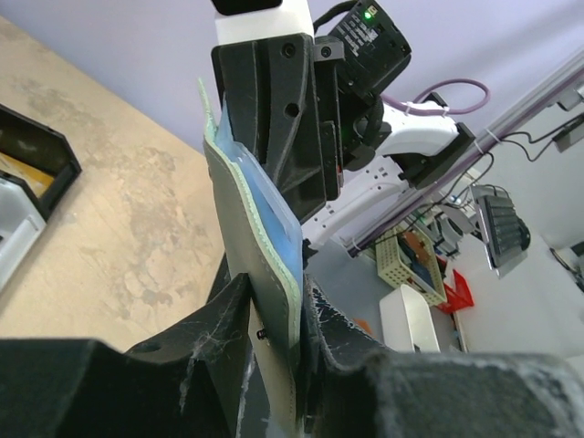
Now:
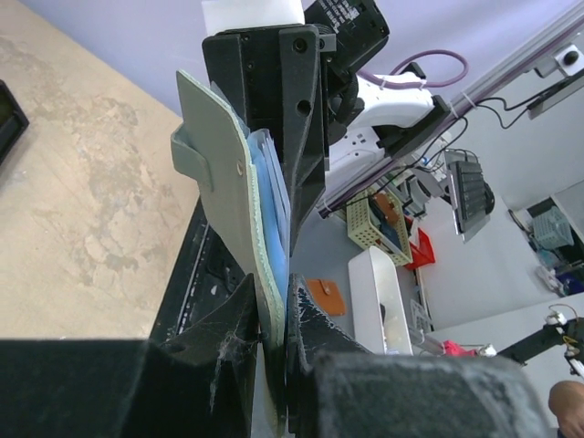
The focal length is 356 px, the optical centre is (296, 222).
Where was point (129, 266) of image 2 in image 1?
[163, 302]
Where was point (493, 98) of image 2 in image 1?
[517, 132]
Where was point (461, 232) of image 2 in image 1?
[495, 267]
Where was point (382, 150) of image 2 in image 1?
[405, 181]
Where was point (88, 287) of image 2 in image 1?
[126, 321]
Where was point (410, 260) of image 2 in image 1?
[444, 299]
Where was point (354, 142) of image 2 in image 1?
[376, 176]
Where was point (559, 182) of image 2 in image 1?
out of view
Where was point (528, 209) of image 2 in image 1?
[572, 247]
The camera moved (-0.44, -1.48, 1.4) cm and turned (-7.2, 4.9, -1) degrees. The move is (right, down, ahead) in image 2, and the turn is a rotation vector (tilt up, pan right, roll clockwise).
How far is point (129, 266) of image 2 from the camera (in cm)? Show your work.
Same point in image 1: (163, 302)
Lens distortion: small
With the camera's turn undone = (163, 302) rotated by (7.2, -4.9, 1) degrees = (129, 255)
Disparity in y = 255 - 266 = -11 px
Pixels from centre = 255 - 222 = 33 px
Depth = (focal length × move down - pixels from centre × move ahead) / disparity = (356 × (-1.48) - 33 × 1.4) / (-11) = (-526.88 - 46.2) / (-11) = -573.08 / (-11) = 52.1 cm
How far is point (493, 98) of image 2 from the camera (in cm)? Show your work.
Same point in image 1: (517, 132)
Lens distortion: small
With the camera's turn undone = (517, 132) rotated by (7.2, -4.9, 1) degrees = (486, 92)
Disparity in x = 486 - 493 = -7 px, too small to triangulate
Depth by eye ≈ 74.3 cm
